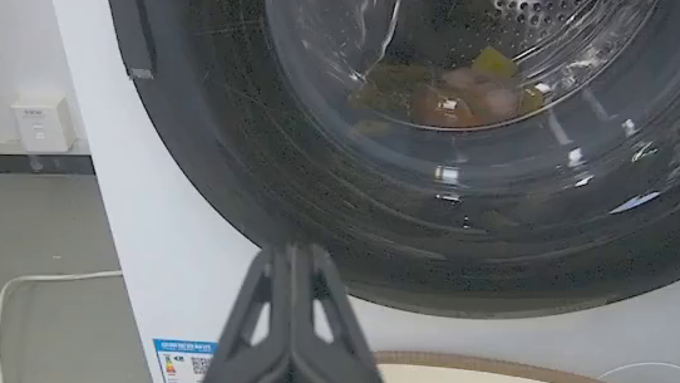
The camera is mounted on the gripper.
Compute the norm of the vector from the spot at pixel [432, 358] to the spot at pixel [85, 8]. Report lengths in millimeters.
424 millimeters

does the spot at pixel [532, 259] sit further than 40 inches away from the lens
No

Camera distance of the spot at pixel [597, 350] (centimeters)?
58 centimeters

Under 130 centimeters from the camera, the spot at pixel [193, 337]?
Yes

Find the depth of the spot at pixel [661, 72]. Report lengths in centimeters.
46 centimeters

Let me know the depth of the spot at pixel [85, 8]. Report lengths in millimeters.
432 millimeters

